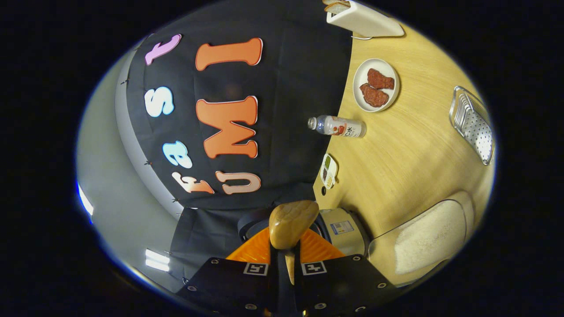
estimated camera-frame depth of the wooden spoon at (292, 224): 9 cm
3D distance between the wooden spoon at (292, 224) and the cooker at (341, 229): 30 cm
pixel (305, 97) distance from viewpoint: 56 cm
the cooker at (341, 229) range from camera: 31 cm
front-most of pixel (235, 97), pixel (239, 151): Pixel (235, 97)
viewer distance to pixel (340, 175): 58 cm
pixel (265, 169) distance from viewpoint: 87 cm
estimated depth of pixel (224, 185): 96 cm
